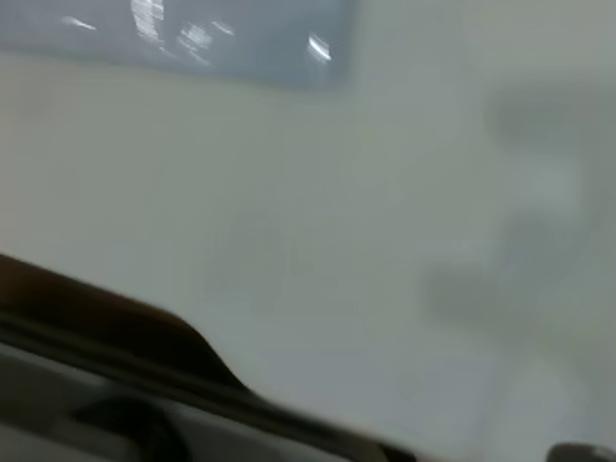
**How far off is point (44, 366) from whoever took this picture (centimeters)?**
105.9 cm

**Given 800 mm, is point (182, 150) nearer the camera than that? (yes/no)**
Yes

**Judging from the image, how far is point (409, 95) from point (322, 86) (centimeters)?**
3.9 cm

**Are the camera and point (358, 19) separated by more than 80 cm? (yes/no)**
No

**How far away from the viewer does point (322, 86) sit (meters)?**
0.495 m

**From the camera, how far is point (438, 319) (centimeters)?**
50.0 cm

